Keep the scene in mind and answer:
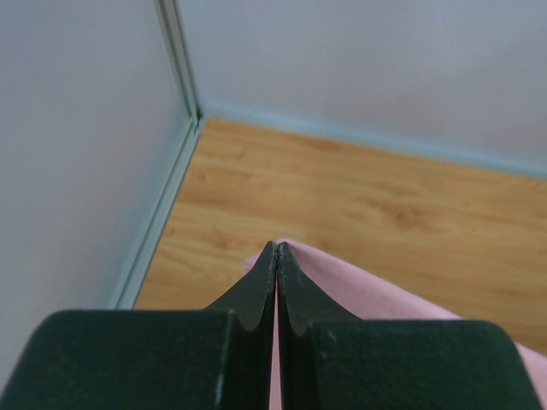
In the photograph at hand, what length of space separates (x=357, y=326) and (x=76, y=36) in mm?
467

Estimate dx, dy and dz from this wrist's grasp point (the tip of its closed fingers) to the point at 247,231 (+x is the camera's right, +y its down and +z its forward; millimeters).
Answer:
(-57, 24, 456)

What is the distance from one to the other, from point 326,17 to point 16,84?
41.9 centimetres

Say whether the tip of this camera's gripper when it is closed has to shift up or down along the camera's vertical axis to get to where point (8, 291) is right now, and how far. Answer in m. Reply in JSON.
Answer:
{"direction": "down", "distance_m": 0.070}

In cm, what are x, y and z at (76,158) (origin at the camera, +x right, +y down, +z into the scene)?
(-25.6, -6.2, 41.6)

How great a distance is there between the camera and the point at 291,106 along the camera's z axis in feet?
2.262

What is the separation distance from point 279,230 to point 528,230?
0.481 metres

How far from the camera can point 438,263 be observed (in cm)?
59.5

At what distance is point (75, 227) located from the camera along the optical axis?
1.456 feet

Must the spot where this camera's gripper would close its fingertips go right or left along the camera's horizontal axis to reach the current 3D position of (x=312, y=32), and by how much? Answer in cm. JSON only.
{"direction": "right", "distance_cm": 5.5}

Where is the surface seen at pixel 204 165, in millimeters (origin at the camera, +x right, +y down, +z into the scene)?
(-149, -84, 667)

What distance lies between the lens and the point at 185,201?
0.628 meters

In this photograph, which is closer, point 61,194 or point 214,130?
point 61,194

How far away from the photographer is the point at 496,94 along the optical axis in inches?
22.53

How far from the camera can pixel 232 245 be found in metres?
0.592

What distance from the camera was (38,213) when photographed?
0.373 meters

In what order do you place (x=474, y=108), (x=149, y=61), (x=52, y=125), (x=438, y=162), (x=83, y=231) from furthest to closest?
(x=438, y=162)
(x=474, y=108)
(x=149, y=61)
(x=83, y=231)
(x=52, y=125)

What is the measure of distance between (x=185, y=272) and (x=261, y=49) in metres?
0.411

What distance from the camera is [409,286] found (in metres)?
0.573

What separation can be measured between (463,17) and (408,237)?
35.9 cm

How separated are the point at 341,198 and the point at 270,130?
0.216 metres

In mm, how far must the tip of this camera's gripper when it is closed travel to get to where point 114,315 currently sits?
117

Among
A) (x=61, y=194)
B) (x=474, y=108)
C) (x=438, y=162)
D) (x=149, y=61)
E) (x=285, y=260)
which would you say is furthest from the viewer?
(x=438, y=162)

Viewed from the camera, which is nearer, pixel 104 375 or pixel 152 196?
pixel 104 375

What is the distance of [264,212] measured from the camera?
2.053 ft

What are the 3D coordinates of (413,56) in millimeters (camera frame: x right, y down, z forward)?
(220, -248, 543)

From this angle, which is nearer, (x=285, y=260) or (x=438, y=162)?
(x=285, y=260)
